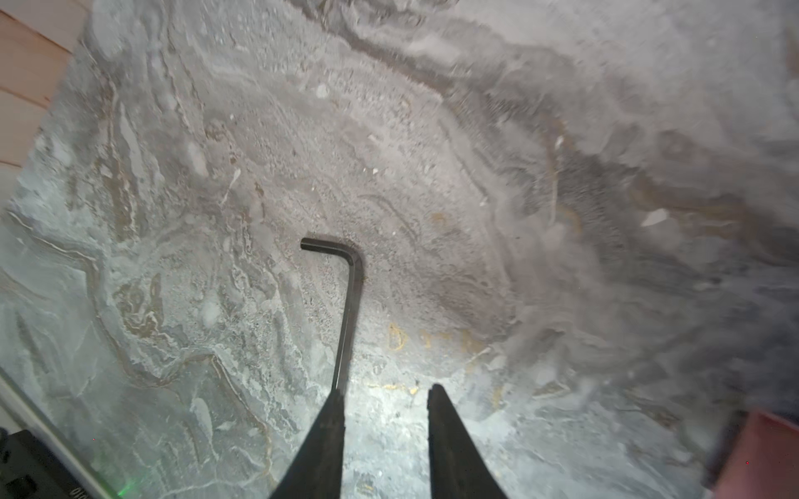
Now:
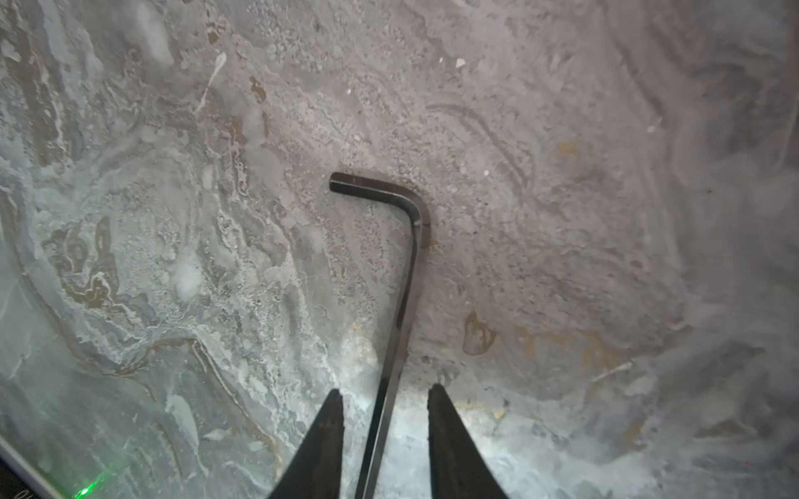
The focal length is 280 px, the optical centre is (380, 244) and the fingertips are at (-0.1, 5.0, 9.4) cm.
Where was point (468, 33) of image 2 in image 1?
[378, 154]
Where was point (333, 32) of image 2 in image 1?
[303, 156]
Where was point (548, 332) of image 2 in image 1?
[438, 331]
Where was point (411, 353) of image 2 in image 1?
[355, 352]
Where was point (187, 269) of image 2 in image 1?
[210, 305]
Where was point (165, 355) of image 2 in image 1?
[192, 368]
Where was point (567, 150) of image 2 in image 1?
[438, 218]
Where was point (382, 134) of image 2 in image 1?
[332, 213]
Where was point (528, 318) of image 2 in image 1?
[425, 322]
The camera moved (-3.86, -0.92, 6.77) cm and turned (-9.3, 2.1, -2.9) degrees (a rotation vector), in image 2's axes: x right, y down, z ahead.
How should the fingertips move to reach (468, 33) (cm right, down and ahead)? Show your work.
Same point in image 1: (378, 154)
Lens distortion: small
Corrected for the turn = (378, 154) rotated by (9.3, -2.1, 2.9) degrees = (373, 100)
Disparity in x = 373 - 468 = -95 px
Pixels from centre = 373 - 380 = -7 px
Depth = (focal length * move right - pixels from centre * move ahead) / disparity = (280 * (-3.86) - (-7) * 6.77) / (-95) = (-1080.8 - (-47.39)) / (-95) = -1033.41 / (-95) = 10.9 cm
Right of the camera: about 3.4 cm
Down from the camera: about -7.8 cm
Offset = (right, down, depth) - fingertips = (3.4, -7.8, 10.9) - (-0.1, 5.0, 9.4) = (3.5, -12.8, 1.5) cm
Between the fingers? no
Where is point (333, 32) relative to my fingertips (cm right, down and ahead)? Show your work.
Same point in image 1: (303, 156)
Lens distortion: small
Corrected for the turn = (303, 156) rotated by (9.3, -2.1, 2.9) degrees = (292, 97)
Disparity in y = 97 - 32 = 65 px
Pixels from centre = 97 - 244 = -147 px
Depth = (focal length * move down - pixels from centre * move ahead) / disparity = (280 * (-0.92) - (-147) * 6.77) / 65 = (-257.6 - (-995.19)) / 65 = 737.59 / 65 = 11.3 cm
Right of the camera: about -1.9 cm
Down from the camera: about -8.1 cm
Offset = (right, down, depth) - fingertips = (-1.9, -8.1, 11.3) - (-0.1, 5.0, 9.4) = (-1.8, -13.1, 1.9) cm
Between the fingers? no
